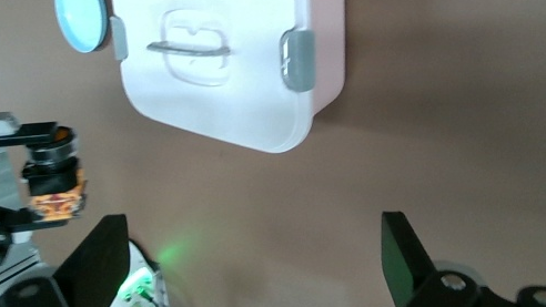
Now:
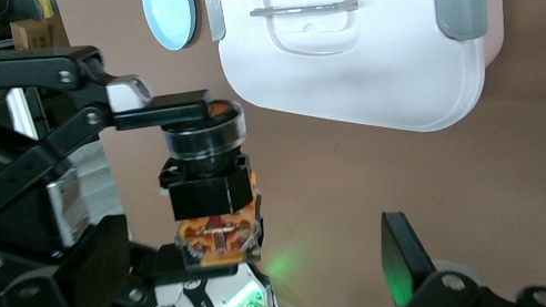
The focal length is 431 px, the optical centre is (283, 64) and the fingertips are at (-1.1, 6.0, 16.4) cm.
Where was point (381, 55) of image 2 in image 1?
[244, 93]
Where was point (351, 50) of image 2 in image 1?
[224, 85]
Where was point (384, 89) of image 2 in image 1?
[244, 118]
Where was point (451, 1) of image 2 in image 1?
[290, 64]
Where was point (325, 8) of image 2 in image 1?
[204, 53]
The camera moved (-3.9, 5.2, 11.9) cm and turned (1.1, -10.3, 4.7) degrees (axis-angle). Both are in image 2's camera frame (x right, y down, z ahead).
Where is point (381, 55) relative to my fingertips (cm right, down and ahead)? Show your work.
Same point in image 1: (244, 93)
Lens distortion: small
Corrected for the turn = (244, 93) rotated by (-1.1, 10.3, -4.7) degrees = (324, 101)
Disparity in x = 324 - 381 = -57 px
Pixels from centre = 324 - 283 = 41 px
Depth = (focal length * move right - pixels from centre * move ahead) / disparity = (431 * (-3.9) - 41 * 11.9) / (-57) = (-1680.9 - 487.9) / (-57) = -2168.8 / (-57) = 38.0 cm
Right of the camera = (x - centre x) * depth / focal length = (381 - 283) * 38.0 / 431 = 8.6 cm
Down from the camera = (y - centre y) * depth / focal length = (55 - 64) * 38.0 / 431 = -0.8 cm
Offset = (right, down, depth) - fingertips = (8.6, -0.8, 38.0) - (-1.1, 6.0, 16.4) = (9.7, -6.8, 21.6) cm
Is that point where the fingertips would close? no
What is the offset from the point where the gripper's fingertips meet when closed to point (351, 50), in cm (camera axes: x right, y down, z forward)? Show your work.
Same point in image 1: (224, 85)
Lens distortion: small
Corrected for the turn = (224, 85) rotated by (-1.1, 10.3, -4.7) degrees = (304, 95)
Disparity in x = 304 - 351 = -47 px
Pixels from centre = 304 - 283 = 21 px
Depth = (focal length * move right - pixels from centre * move ahead) / disparity = (431 * (-3.9) - 21 * 11.9) / (-47) = (-1680.9 - 249.9) / (-47) = -1930.8 / (-47) = 41.1 cm
Right of the camera = (x - centre x) * depth / focal length = (351 - 283) * 41.1 / 431 = 6.5 cm
Down from the camera = (y - centre y) * depth / focal length = (50 - 64) * 41.1 / 431 = -1.3 cm
Offset = (right, down, depth) - fingertips = (6.5, -1.3, 41.1) - (-1.1, 6.0, 16.4) = (7.6, -7.3, 24.7) cm
Is that point where the fingertips would close? no
